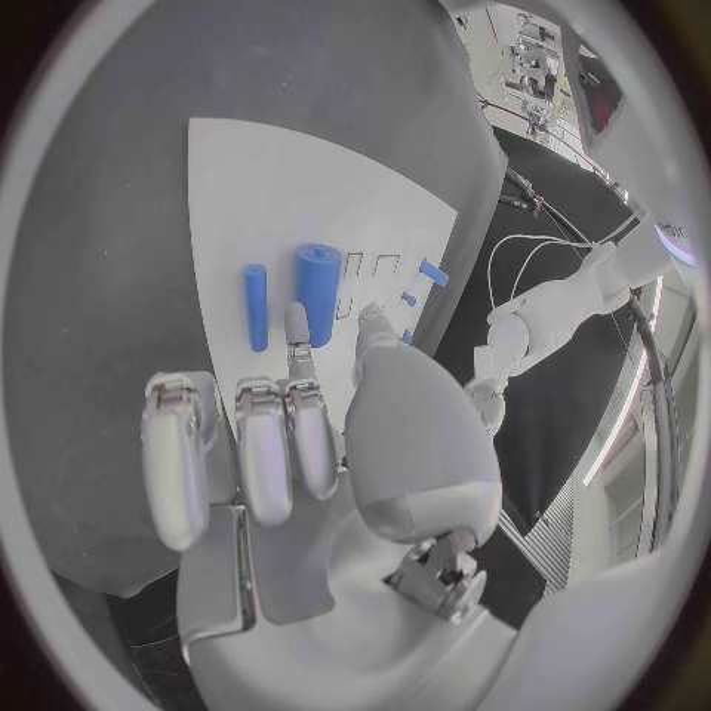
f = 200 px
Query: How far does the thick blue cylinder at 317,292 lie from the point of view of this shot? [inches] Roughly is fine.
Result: 5 inches
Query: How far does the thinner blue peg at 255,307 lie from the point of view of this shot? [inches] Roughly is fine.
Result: 5 inches
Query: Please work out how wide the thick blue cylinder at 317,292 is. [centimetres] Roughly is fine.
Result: 3 centimetres
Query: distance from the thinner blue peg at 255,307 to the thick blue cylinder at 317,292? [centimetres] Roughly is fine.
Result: 4 centimetres
